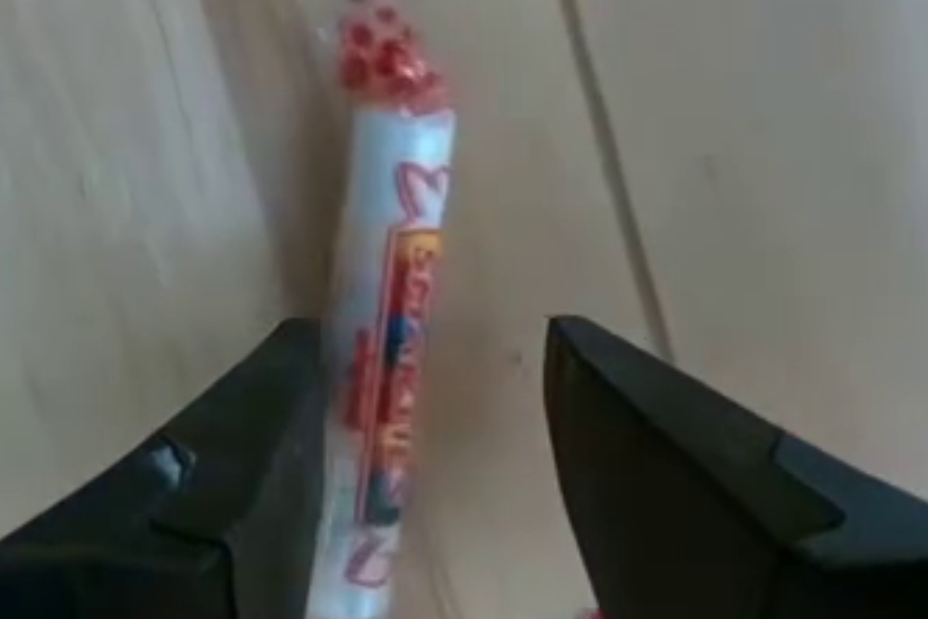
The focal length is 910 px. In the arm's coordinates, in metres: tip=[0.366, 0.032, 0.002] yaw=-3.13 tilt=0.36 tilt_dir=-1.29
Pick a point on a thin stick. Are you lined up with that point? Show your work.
Thin stick: at (391, 319)
Spot straight below the gripper: (459, 357)
Gap right in the picture ≈ -0.008 m
Gap up in the picture ≈ 0.005 m
Picture right, in the arm's axes = (cos(yaw), sin(yaw)) = (cos(-3.13), sin(-3.13)) = (-1.000, -0.012)
Picture up, in the arm's axes = (-sin(yaw), cos(yaw)) = (0.012, -1.000)
Move = gap right × picture right + gap up × picture up = -0.008 × (-1.000, -0.012) + 0.005 × (0.012, -1.000) = (0.008, -0.005) m
New position = tip + move = (0.366, 0.032) + (0.008, -0.005) = (0.374, 0.027) m
Length of the move = √(0.008² + (-0.005)²) = 0.009 m
Lined up (within 0.02 m)? 0.009 < 0.02, so yes
